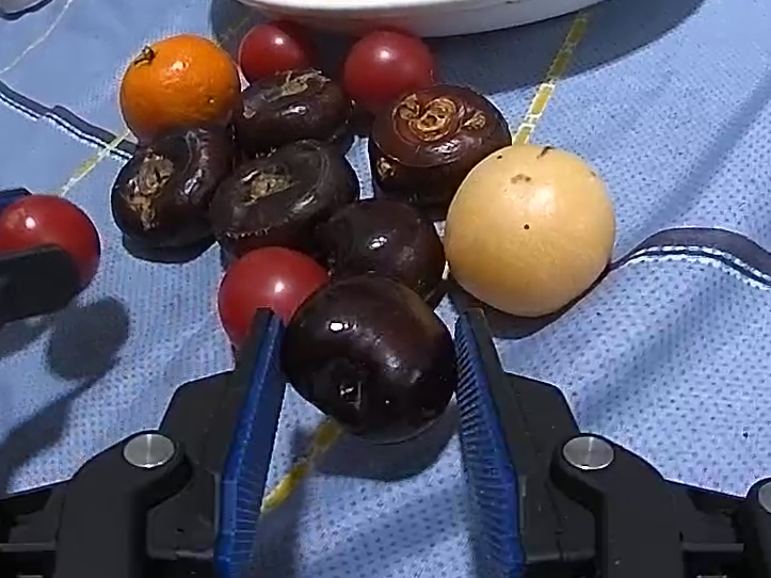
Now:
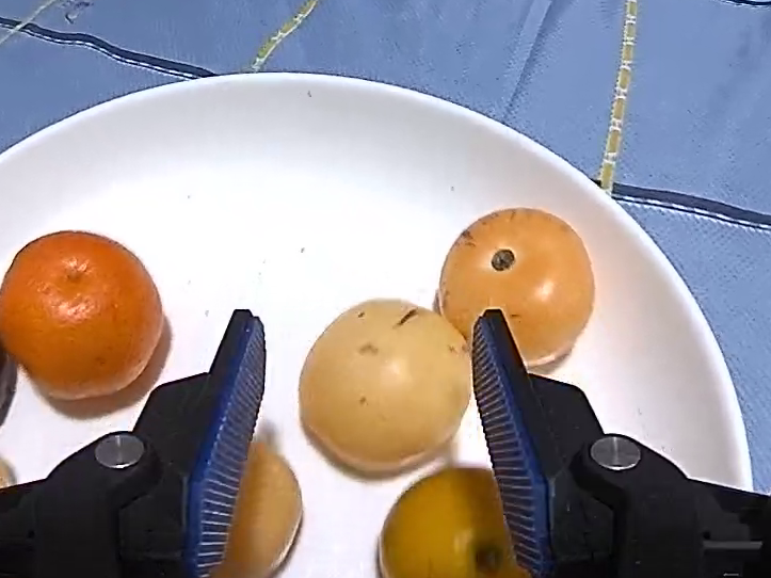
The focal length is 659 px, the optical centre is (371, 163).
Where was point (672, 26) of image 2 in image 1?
out of view
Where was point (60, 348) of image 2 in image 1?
out of view
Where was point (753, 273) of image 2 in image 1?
out of view
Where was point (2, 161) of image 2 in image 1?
out of view
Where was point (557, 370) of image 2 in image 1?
out of view
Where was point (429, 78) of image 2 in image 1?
out of view
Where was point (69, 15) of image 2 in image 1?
out of view
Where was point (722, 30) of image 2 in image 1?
out of view
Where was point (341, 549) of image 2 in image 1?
out of view
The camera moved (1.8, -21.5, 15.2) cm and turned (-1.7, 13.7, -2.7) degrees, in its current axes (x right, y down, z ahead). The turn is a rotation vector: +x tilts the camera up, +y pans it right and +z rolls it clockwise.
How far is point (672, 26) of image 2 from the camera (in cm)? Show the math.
Same point in image 1: out of view, so can't triangulate
Estimated depth ≈ 30.2 cm
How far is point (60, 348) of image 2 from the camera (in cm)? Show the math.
Same point in image 1: out of view, so can't triangulate
Estimated depth ≈ 14.9 cm
